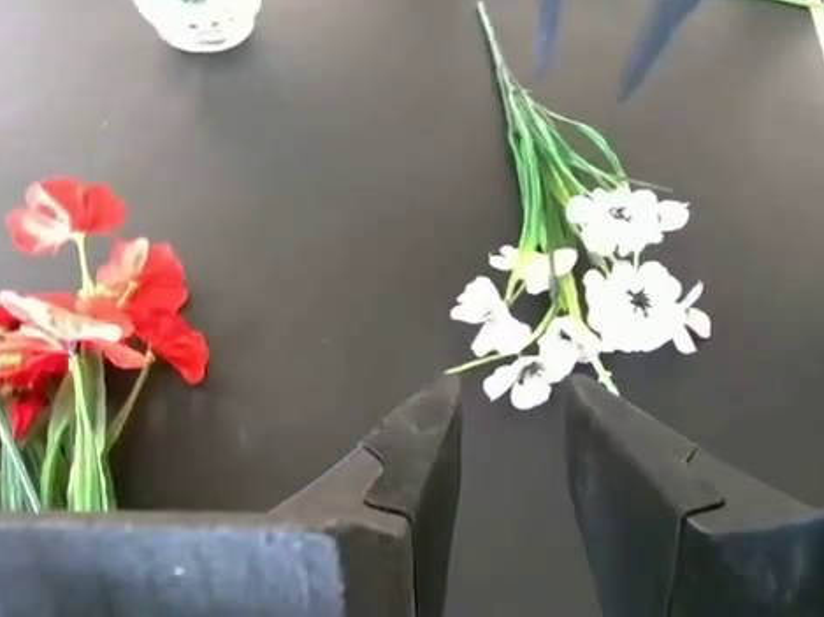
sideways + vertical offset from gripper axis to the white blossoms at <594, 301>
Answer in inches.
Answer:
right by 1.6, down by 0.9
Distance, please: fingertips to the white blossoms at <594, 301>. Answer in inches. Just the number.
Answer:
5.1
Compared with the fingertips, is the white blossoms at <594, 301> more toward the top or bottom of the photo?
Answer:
top
